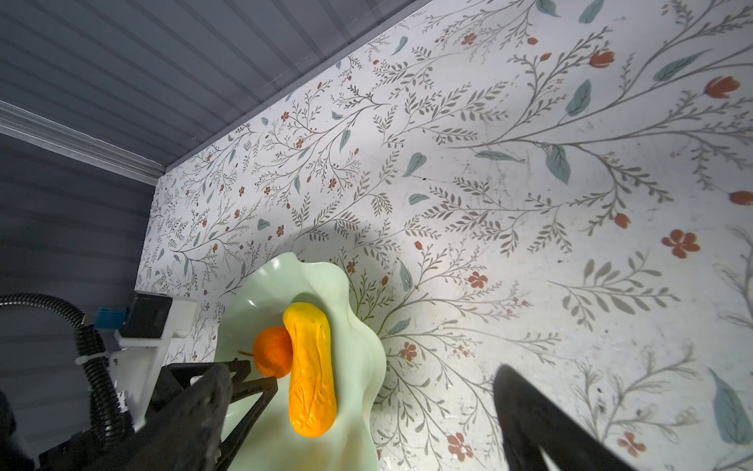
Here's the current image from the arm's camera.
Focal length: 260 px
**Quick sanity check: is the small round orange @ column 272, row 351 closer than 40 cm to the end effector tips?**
Yes.

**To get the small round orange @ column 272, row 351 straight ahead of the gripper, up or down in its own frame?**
Down.

